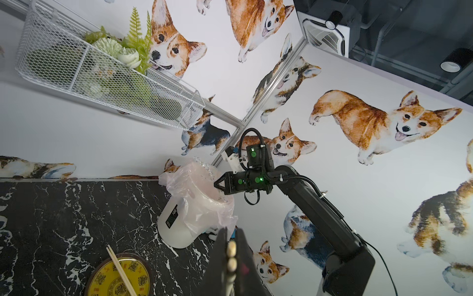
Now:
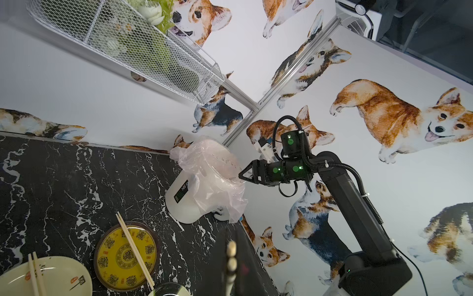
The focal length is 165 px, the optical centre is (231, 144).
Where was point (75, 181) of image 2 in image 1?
[63, 219]
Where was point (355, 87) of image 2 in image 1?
[328, 97]
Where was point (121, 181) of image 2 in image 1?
[112, 213]
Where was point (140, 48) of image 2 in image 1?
[121, 89]
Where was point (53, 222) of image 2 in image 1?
[42, 264]
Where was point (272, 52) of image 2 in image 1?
[249, 73]
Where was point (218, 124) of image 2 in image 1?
[206, 144]
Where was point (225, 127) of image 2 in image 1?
[213, 146]
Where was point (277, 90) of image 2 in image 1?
[259, 107]
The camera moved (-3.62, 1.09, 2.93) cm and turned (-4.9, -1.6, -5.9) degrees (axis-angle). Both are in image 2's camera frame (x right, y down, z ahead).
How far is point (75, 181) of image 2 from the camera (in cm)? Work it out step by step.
Same point in image 1: (63, 219)
Lens distortion: small
Corrected for the turn = (63, 219) rotated by (4.9, 1.6, 5.9) degrees = (71, 185)
Shift in x = 71 - 75 = -4 px, too small to triangulate
Depth by eye ≈ 43.6 cm
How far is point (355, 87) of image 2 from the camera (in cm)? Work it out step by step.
Same point in image 1: (328, 97)
Lens distortion: small
Corrected for the turn = (328, 97) rotated by (4.9, 1.6, 5.9) degrees = (342, 91)
Shift in x = 342 - 355 = -13 px
Pixels from centre = 342 - 231 = 111 px
Depth = (focal length · move right - pixels from centre · move ahead) / shift = (165 · (-3.62) - 111 · 2.93) / (-13) = (-597.3 - 325.23) / (-13) = -922.53 / (-13) = 71.0 cm
